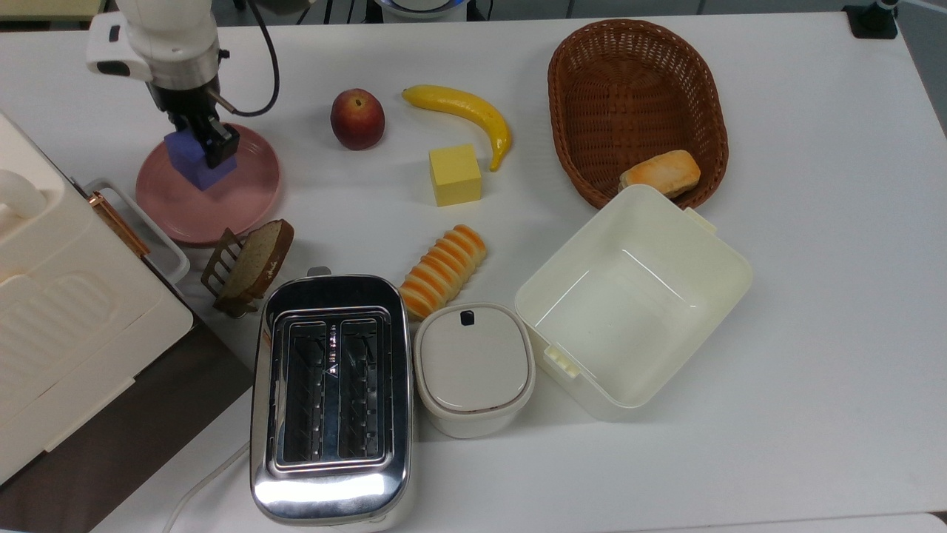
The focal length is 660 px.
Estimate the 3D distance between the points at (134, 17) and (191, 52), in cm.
6.3
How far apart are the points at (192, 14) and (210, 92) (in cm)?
13.2
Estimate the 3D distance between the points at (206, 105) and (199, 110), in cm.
0.9
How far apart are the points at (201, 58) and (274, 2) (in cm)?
9.4
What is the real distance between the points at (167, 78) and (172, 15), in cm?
9.3
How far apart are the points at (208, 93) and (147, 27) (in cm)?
12.7
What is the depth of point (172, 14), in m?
0.605
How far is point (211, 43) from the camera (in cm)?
67.8
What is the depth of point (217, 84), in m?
0.753
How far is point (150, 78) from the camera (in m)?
0.685
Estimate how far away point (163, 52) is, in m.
0.648
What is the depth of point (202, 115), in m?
0.759
